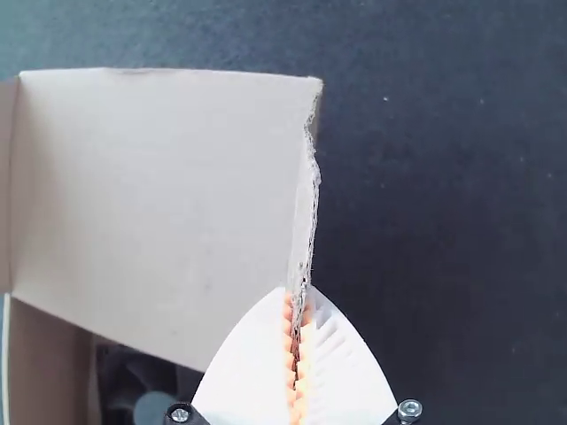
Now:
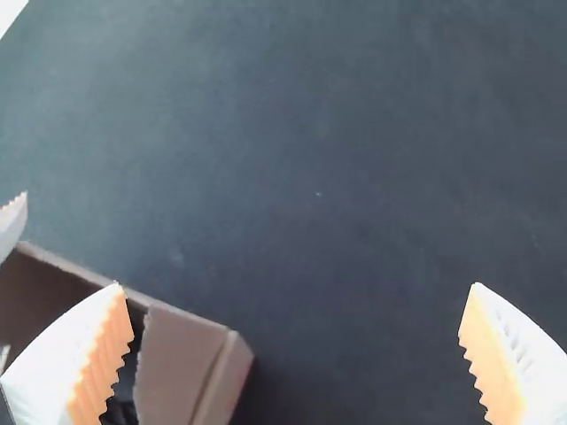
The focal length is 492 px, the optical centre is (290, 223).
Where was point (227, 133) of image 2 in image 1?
[231, 22]
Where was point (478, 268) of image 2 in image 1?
out of view
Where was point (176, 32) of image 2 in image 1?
out of view
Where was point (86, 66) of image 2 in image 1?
out of view
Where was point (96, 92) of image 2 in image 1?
[52, 17]
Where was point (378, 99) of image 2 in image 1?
out of view
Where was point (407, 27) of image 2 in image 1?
out of view
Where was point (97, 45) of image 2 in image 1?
out of view
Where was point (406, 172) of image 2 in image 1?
[502, 43]
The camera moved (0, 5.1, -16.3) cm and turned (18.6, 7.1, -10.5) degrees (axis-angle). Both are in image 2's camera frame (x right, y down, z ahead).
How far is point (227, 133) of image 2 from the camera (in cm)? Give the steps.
Match in image 1: (231, 22)
Lens distortion: too large to triangulate
Estimated depth ≈ 50.9 cm
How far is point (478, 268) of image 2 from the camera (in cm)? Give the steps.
Match in image 1: out of view, so can't triangulate
Estimated depth ≈ 41.9 cm
